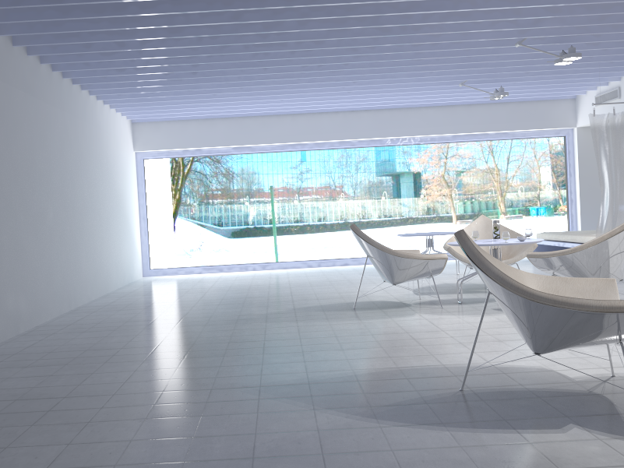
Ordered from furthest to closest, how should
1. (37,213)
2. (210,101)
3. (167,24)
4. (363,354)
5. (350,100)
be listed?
1. (350,100)
2. (210,101)
3. (37,213)
4. (167,24)
5. (363,354)

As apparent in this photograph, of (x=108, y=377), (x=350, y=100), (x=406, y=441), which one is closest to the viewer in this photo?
(x=406, y=441)

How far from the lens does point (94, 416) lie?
3104 mm

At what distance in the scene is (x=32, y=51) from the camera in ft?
20.3

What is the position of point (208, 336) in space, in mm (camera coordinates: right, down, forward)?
(-773, 761, 5116)

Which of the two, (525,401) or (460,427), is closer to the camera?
(460,427)

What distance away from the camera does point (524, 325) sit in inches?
116

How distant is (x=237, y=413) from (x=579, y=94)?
931 cm

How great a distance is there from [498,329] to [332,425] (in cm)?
233

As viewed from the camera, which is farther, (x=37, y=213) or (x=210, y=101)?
(x=210, y=101)

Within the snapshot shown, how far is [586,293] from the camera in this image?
346 centimetres

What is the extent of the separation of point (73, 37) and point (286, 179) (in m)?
7.03

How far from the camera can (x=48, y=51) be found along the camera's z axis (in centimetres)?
620

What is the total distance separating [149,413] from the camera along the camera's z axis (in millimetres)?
3118

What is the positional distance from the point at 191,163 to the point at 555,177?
6688 millimetres

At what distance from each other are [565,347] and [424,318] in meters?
2.51

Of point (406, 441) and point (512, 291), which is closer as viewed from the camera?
point (406, 441)

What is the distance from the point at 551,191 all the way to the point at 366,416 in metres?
11.0

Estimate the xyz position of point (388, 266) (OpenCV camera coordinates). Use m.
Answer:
(0.65, 0.28, 5.97)

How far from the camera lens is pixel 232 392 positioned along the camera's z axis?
3.43 meters

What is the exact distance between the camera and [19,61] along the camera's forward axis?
235 inches

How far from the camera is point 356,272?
9.90 metres

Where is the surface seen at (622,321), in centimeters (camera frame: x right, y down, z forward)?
(120, 34, 274)
